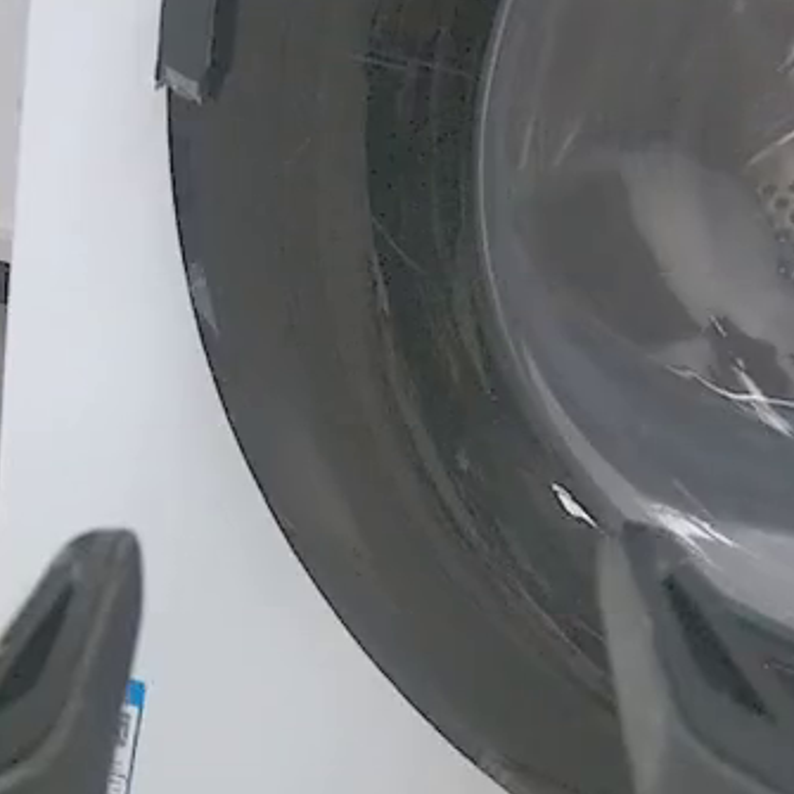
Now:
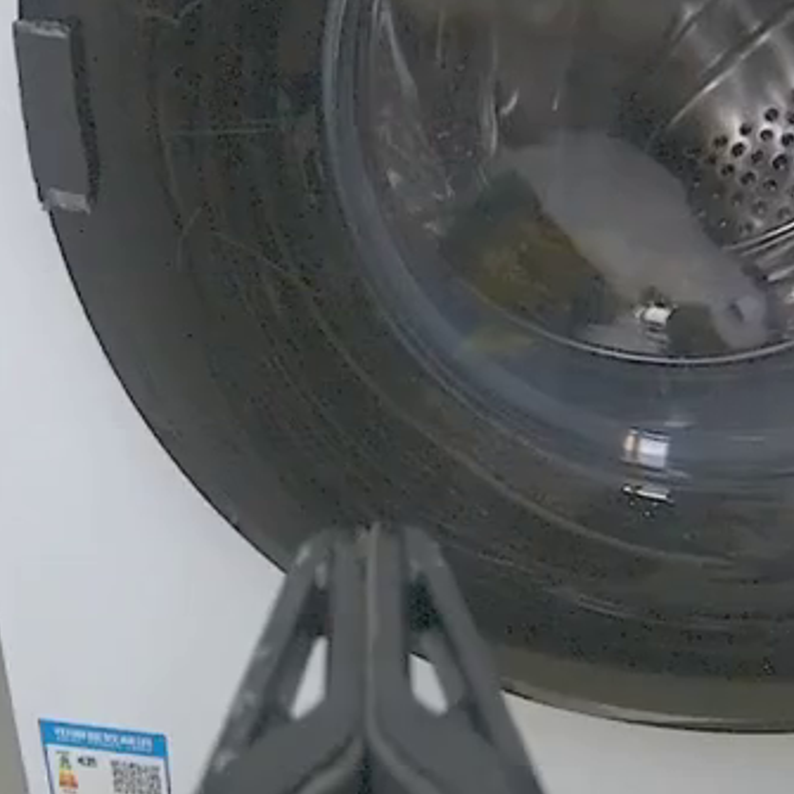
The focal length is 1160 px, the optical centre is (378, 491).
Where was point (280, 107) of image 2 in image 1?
[436, 41]
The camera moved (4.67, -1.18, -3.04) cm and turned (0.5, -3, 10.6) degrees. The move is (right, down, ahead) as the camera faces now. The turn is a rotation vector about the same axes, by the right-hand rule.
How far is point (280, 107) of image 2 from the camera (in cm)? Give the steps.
Match in image 1: (436, 41)
Lens distortion: small
Corrected for the turn = (436, 41) rotated by (-0.5, 3, -10.6) degrees = (414, 43)
Disparity in x = 414 - 280 = 134 px
Pixels from centre = 414 - 378 = 36 px
Depth = (focal length × move right - pixels from centre × move ahead) / disparity = (1160 × 4.67 - 36 × (-3.04)) / 134 = (5417.2 - (-109.44)) / 134 = 5526.64 / 134 = 41.2 cm
